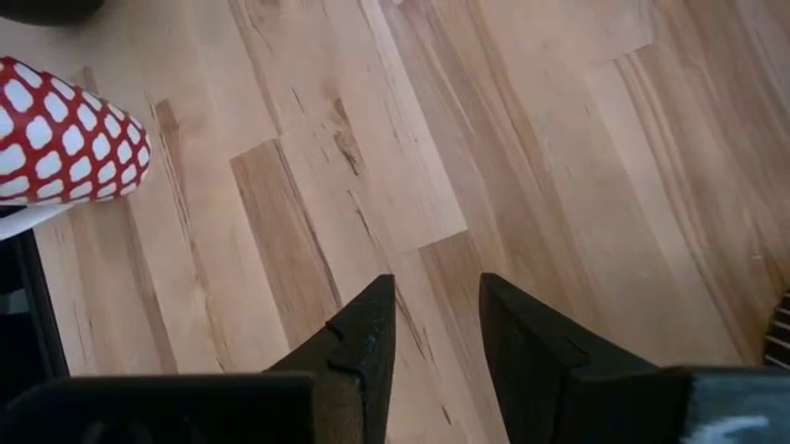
Question: Would nudging the handle at pixel (x=17, y=222) a little to the left in the camera's view make the gap between the handle at pixel (x=17, y=222) and the gripper larger or smaller?
Answer: larger

Question: In top-left-origin pixel coordinates, would checking whether the y of the red-and-white patterned mug at pixel (x=75, y=143) exceeds the y of the handle at pixel (x=17, y=222) return true?
Answer: no

Question: If I add a logo on one half, which half makes it overlap the handle at pixel (x=17, y=222), right or left?
Answer: left

Question: Suppose a haze effect is added that grows stronger toward the top of the picture; which of the handle at pixel (x=17, y=222) or the red-and-white patterned mug at pixel (x=75, y=143) looks hazier?
Answer: the red-and-white patterned mug

